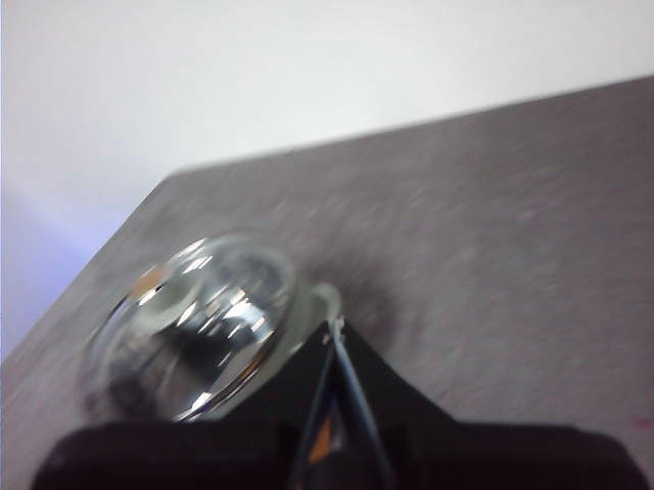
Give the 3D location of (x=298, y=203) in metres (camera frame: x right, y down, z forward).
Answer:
(-0.062, -0.068, 0.782)

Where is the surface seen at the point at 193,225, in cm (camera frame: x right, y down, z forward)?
(-27.0, -3.5, 88.0)

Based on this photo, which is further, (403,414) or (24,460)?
(24,460)

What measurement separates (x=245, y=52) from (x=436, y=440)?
87.4 cm

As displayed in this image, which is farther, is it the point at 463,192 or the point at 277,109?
the point at 277,109

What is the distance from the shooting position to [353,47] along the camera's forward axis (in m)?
0.763

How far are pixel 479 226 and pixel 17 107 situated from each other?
44.73 inches

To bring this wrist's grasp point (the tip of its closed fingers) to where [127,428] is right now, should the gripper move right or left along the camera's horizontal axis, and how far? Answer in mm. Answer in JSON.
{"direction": "left", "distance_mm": 25}

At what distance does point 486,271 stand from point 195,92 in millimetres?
697

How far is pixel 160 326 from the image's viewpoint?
408mm

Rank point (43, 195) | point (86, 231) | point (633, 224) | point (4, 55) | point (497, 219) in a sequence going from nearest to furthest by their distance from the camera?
point (633, 224) < point (497, 219) < point (4, 55) < point (43, 195) < point (86, 231)

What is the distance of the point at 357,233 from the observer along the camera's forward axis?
26.00 inches

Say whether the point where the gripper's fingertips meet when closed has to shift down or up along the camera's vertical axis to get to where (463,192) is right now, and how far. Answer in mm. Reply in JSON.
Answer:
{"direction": "up", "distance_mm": 96}

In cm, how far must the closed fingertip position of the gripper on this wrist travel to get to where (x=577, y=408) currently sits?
33.5

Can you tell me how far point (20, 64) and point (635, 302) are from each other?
3.986ft

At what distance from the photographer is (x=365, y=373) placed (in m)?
0.097

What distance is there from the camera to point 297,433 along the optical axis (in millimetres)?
73

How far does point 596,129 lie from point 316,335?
63.0 centimetres

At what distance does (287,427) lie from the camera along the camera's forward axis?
68 millimetres

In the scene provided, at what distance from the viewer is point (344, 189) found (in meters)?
0.756

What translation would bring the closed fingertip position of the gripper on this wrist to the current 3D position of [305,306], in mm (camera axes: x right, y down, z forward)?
(-27, 32, 284)

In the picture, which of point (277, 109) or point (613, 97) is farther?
point (277, 109)

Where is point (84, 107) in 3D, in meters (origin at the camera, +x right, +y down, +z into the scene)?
(-0.570, -0.309, 1.052)

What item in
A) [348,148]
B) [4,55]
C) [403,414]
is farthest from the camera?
[4,55]

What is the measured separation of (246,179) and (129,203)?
0.502 meters

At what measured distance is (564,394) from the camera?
1.284ft

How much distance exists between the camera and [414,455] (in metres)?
0.054
